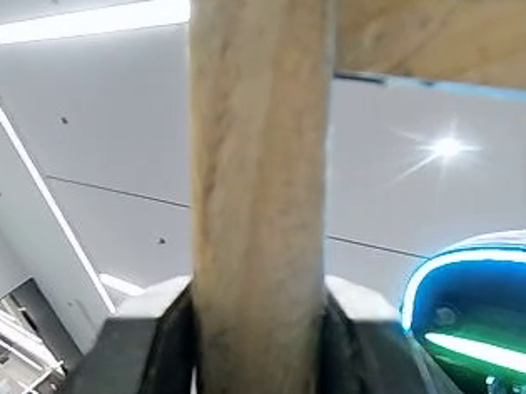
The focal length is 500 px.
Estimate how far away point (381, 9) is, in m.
0.081
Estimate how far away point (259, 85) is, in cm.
7.7
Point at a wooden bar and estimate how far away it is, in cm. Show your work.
Position in the image: (263, 141)
Endpoints: (192, 205), (323, 205)
Apparent size = 323 - 192 = 131 px
Real size ~ 2.1 cm
Depth = focal length * real size / apparent size = 500 * 2.1 / 131 = 8.0 cm
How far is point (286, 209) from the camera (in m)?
0.081
